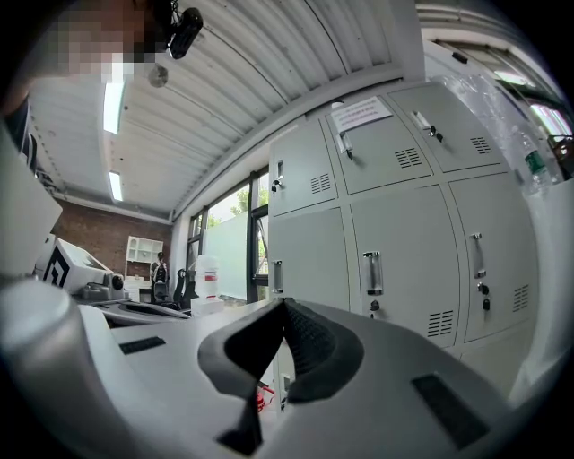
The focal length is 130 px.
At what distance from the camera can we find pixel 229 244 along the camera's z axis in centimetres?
201.3

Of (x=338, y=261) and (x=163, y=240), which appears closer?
(x=338, y=261)

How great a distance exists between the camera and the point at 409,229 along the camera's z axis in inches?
10.53

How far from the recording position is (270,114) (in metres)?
1.328

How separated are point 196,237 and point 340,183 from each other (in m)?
3.339

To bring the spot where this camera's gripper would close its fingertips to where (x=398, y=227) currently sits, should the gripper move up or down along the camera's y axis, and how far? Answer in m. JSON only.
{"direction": "up", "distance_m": 0.064}

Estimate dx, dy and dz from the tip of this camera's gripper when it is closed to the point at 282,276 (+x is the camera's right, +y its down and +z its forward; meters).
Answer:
(-0.003, 0.093, 0.321)

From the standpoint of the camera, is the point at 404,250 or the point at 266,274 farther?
the point at 266,274

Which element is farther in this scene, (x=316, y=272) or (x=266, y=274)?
(x=266, y=274)

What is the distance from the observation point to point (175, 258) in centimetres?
286.3

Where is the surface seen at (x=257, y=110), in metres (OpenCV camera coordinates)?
(-0.333, -1.428, 1.266)

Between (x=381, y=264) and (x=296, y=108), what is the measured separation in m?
1.597

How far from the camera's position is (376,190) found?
1.091 feet

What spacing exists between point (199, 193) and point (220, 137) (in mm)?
1361

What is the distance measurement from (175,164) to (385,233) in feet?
9.502

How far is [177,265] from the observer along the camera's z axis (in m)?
2.763

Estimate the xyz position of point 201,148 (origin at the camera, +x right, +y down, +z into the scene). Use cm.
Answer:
(-127.3, -125.4, 165.2)

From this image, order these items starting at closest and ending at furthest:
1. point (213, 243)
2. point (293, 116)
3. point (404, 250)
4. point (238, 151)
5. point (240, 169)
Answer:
point (404, 250) < point (293, 116) < point (238, 151) < point (240, 169) < point (213, 243)

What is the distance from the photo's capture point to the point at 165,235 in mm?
3270

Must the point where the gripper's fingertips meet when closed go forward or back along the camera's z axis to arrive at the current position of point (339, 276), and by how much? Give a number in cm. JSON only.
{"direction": "forward", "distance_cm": 24.3}

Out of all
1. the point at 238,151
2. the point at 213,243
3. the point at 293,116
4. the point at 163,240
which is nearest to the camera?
the point at 293,116

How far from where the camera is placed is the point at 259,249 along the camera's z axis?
1.708 m

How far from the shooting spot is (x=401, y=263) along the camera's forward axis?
0.871 feet

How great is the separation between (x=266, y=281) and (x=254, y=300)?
12.35 inches

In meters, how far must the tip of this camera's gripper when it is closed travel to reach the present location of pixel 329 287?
0.299

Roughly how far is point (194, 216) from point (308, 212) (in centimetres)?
378.5

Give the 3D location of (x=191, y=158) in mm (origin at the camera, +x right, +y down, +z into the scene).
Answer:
(-1545, -1203, 1790)
